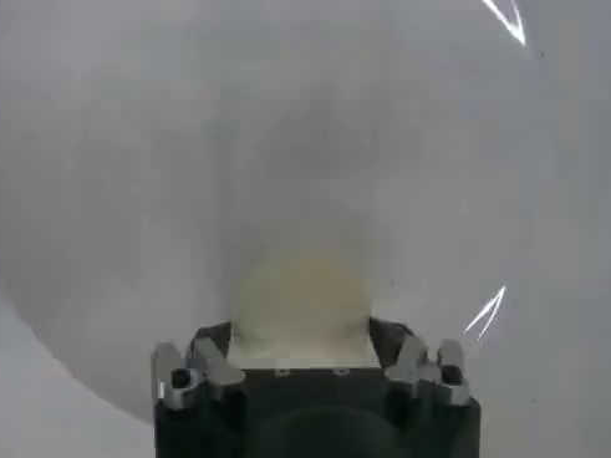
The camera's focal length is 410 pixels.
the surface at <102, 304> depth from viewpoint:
20.2 cm
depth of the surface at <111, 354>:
20.6 cm
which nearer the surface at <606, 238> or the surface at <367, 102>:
the surface at <367, 102>
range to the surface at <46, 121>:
18.1 cm
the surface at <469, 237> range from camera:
26.7 cm
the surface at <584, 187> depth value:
29.4 cm
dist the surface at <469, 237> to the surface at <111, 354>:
22.5 cm
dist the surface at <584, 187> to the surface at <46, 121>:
33.6 cm
